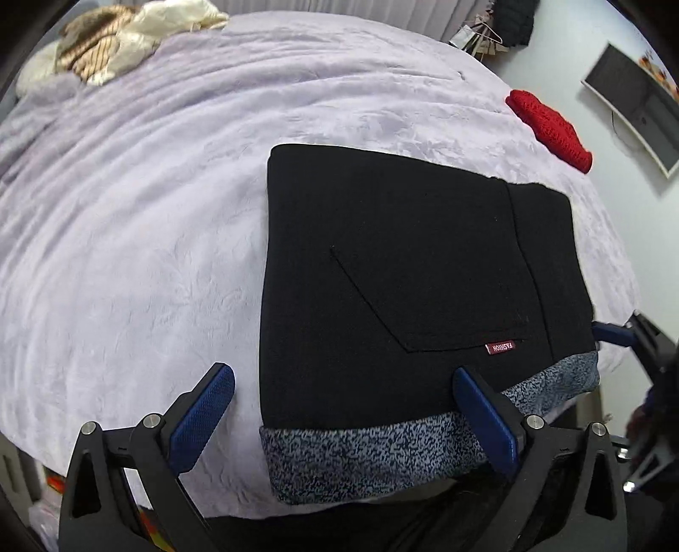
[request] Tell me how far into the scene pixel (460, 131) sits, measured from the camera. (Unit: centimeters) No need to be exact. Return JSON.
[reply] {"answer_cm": 32}
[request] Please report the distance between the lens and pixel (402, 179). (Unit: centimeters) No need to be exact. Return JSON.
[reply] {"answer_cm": 16}
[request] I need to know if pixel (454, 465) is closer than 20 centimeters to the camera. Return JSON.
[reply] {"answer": true}
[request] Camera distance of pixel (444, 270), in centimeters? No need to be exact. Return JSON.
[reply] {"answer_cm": 14}
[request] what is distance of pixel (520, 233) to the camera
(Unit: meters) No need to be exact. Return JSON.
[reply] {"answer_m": 0.16}
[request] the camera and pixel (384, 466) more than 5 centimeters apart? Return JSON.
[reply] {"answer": true}
